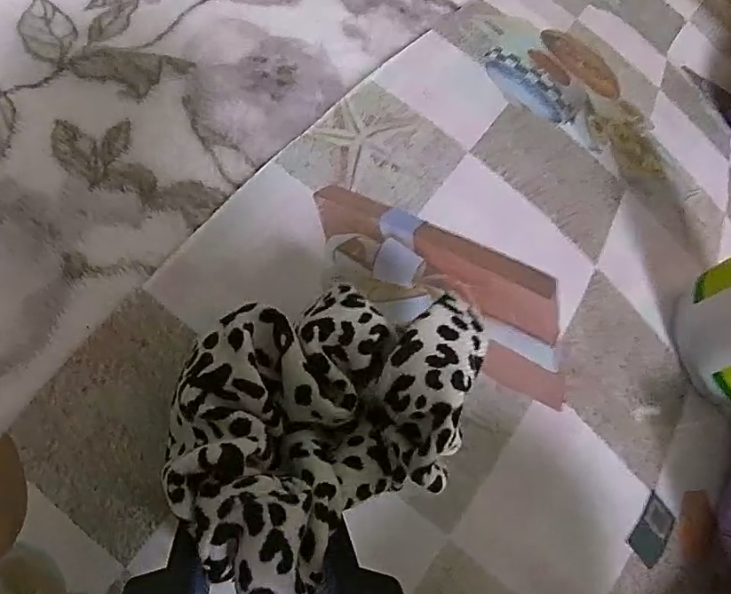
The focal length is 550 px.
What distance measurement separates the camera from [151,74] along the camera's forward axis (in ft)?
0.602

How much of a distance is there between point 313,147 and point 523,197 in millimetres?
85

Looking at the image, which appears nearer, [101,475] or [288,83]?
[101,475]

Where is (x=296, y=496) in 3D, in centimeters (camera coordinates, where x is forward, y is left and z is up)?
(9.7, 1.2, -3.7)

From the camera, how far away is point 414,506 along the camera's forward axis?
0.147 metres

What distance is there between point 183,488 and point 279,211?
0.099 m

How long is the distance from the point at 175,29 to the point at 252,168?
81 millimetres

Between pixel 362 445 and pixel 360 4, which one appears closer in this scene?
pixel 362 445

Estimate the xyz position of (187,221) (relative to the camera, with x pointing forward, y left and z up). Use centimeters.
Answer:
(16.1, 5.4, 2.4)

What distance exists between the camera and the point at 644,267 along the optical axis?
0.724ft

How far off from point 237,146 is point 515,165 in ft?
0.366

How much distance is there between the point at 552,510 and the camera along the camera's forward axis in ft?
0.527

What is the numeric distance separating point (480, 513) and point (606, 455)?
0.058 metres

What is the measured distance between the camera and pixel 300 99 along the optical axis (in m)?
0.197

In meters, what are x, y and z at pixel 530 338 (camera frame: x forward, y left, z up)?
(0.183, -0.058, -0.013)

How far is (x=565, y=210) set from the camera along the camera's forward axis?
8.49 inches

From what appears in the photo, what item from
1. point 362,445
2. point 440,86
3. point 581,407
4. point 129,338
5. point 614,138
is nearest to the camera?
point 362,445

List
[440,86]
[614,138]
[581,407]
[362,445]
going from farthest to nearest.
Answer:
[614,138]
[440,86]
[581,407]
[362,445]

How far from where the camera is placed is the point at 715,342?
187mm

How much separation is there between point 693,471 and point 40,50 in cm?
31.3

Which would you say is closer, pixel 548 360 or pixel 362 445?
pixel 362 445

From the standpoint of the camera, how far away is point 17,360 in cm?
12.9

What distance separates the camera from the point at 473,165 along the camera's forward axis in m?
0.208
